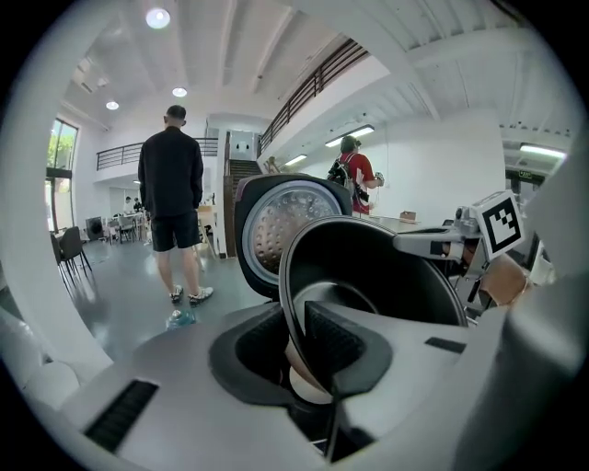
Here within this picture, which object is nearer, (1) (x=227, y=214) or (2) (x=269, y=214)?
(2) (x=269, y=214)

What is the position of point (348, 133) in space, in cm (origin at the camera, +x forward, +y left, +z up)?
(215.1, -101.1, 187.1)

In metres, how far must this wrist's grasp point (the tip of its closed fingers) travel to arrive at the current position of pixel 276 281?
0.203

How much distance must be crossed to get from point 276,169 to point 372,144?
2546mm

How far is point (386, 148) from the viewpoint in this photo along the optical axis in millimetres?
2072

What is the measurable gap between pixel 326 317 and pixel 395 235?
18.2 centimetres

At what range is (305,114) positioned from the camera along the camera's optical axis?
215.6 centimetres

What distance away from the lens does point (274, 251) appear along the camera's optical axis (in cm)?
28.3

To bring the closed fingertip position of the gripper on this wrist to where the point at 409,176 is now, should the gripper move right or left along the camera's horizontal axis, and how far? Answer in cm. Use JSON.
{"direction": "right", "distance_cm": 192.3}

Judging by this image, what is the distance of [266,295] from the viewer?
28.8 centimetres

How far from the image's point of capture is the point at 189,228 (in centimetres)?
96.7

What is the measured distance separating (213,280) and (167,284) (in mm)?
540

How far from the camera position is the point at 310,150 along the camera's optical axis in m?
3.805

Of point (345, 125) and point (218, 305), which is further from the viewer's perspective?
point (345, 125)

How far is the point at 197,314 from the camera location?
40.78 inches

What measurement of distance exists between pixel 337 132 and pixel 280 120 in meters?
1.789

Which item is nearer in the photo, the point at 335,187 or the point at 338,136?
the point at 335,187

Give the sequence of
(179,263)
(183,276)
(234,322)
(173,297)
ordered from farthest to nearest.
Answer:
1. (179,263)
2. (183,276)
3. (173,297)
4. (234,322)

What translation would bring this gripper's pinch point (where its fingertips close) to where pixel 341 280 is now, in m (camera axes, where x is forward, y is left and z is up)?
(0.081, -0.062, -0.014)

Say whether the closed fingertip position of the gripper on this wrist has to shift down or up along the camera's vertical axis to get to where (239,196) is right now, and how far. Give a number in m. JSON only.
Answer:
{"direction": "up", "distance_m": 0.114}

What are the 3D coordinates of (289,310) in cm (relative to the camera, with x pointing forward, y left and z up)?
(10.1, 0.3, -6.0)

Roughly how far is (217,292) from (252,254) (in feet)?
4.787

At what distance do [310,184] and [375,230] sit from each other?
0.476ft

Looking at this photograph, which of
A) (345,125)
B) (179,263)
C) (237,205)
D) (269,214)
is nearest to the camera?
(237,205)

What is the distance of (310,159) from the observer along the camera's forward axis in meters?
4.149

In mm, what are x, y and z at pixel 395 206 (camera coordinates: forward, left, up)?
(2142, -1816, 500)

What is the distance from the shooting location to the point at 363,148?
2516mm
